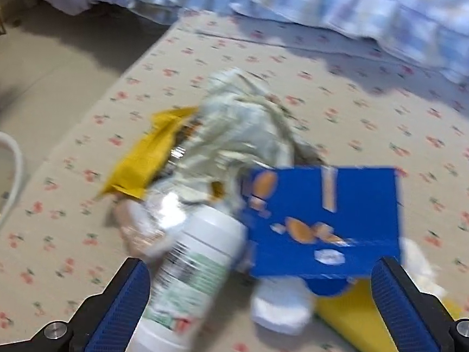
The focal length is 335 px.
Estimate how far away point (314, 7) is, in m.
0.350
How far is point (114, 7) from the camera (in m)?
1.104
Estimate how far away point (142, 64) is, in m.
0.387
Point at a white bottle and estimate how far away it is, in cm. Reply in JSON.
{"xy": [189, 280], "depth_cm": 17.9}
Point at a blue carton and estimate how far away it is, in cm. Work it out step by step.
Position in the image: (325, 220)
Endpoints: (247, 231), (402, 231)
Size in the image = 402 - 247 = 155 px
True size ~ 9.4 cm
Distance from the camera = focal length * true size / size in the image = 335 * 9.4 / 155 = 20.3 cm
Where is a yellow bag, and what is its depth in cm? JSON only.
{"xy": [146, 161], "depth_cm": 24.1}
